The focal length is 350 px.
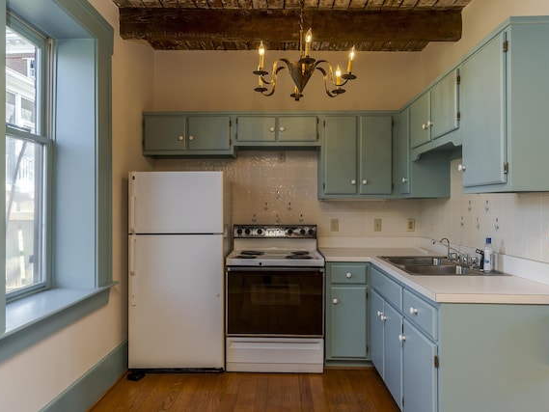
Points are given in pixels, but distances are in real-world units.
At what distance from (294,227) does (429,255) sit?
1187 mm

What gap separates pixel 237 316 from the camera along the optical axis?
276cm

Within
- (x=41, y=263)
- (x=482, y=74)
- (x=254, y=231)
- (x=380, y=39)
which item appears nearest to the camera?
(x=482, y=74)

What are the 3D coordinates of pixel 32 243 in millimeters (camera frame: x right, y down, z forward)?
(-1456, 227, 2141)

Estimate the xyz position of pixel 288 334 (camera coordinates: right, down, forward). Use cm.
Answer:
(11, 101, 274)

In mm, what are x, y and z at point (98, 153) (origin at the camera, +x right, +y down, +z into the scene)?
(-1155, -343, 2333)

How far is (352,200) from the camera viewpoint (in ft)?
11.2

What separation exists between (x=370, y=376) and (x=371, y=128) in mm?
2036

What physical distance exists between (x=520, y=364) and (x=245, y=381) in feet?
5.95

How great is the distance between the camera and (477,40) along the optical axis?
238 centimetres

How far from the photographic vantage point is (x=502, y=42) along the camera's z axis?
63.4 inches

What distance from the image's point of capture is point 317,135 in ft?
10.1

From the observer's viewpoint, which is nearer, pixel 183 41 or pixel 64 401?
pixel 64 401

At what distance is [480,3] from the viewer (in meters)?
2.36

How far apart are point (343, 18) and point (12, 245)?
2.69 m

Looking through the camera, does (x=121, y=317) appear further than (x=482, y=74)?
Yes

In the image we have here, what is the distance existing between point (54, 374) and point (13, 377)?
31cm

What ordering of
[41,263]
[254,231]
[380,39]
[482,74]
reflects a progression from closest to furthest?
[482,74]
[41,263]
[380,39]
[254,231]

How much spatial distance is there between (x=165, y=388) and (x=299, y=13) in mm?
2962

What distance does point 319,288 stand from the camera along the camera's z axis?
108 inches

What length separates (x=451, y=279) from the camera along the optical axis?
6.20 ft

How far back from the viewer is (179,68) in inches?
138

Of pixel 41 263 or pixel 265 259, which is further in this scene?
pixel 265 259
